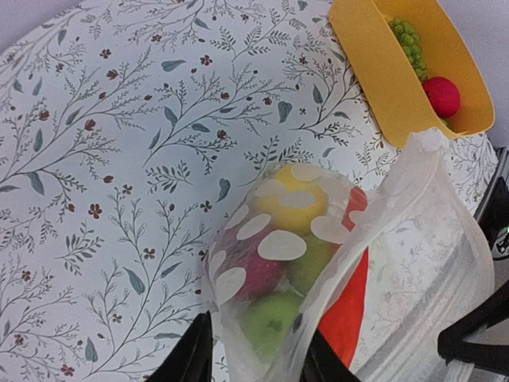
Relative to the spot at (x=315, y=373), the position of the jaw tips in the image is higher.
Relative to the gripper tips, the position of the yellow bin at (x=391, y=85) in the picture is higher.
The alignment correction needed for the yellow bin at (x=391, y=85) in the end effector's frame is 183 millimeters to the right and 76 millimeters up.
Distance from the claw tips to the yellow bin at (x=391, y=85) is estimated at 339 millimeters.
